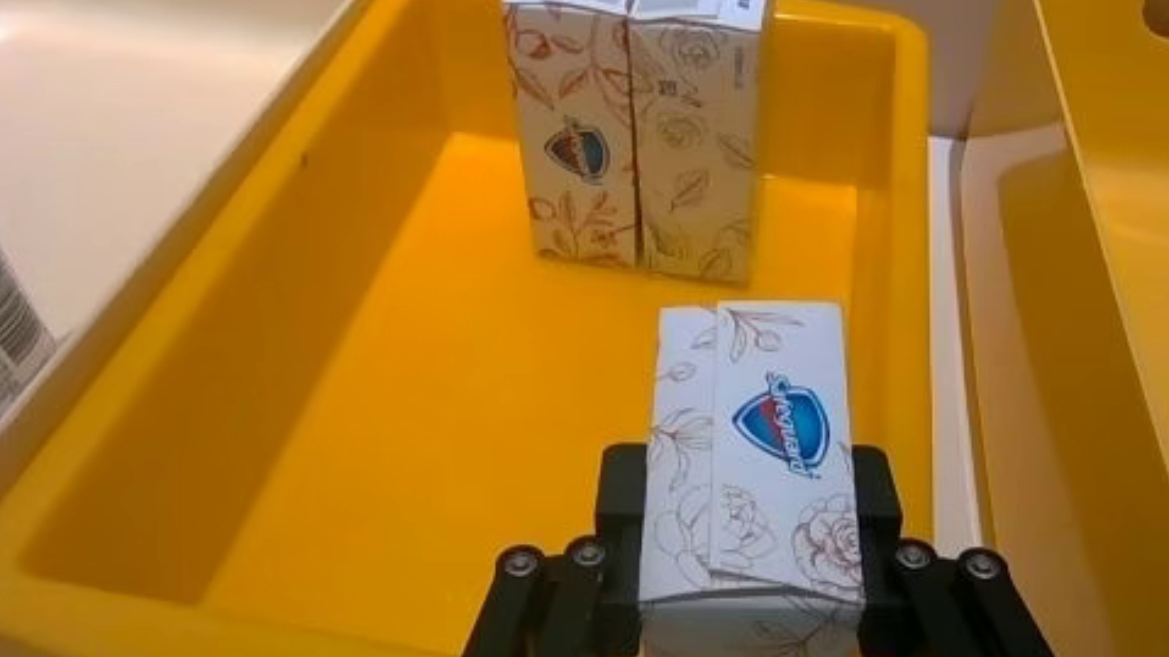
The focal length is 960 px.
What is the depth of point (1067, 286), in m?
0.195
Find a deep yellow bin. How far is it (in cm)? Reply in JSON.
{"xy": [364, 396], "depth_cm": 28.8}
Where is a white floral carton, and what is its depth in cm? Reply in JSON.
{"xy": [748, 580], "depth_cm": 14.6}
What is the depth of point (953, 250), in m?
0.337
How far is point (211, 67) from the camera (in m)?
0.400
